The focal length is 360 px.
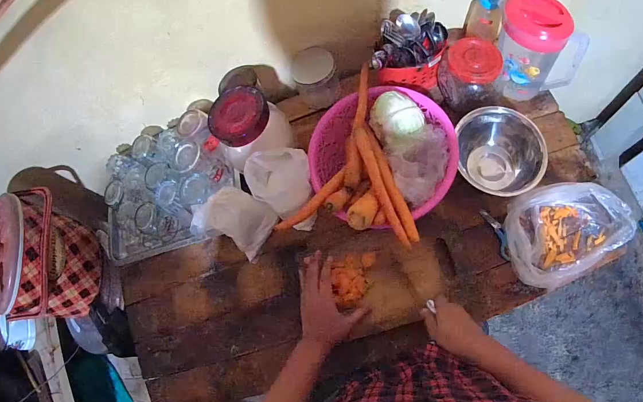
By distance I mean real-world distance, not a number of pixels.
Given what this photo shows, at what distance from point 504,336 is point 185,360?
1147 millimetres

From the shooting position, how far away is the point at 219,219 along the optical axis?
0.56 m

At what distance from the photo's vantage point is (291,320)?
2.119ft

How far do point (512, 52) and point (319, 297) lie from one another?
1.823 feet

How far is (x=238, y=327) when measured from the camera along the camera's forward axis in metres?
0.66

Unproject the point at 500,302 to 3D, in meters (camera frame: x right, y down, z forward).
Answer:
(0.312, 0.182, 0.552)

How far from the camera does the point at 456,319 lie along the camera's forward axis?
48.3 cm

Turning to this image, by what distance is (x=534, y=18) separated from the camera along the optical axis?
0.46 meters

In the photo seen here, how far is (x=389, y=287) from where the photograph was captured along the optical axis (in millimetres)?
593

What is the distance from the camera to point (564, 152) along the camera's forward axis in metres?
0.60

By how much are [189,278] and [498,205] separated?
65.6 centimetres

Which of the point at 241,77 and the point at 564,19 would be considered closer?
the point at 564,19

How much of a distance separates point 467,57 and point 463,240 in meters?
0.34

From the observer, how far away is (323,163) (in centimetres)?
64.1

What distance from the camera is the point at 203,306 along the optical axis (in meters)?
0.69

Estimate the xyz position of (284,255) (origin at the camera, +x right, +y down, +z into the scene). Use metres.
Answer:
(-0.074, 0.103, 0.679)

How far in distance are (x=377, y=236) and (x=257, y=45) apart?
0.43m

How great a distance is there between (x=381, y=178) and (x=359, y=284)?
0.18 metres

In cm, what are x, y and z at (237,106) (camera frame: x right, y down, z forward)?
(-14.3, -15.3, 55.8)
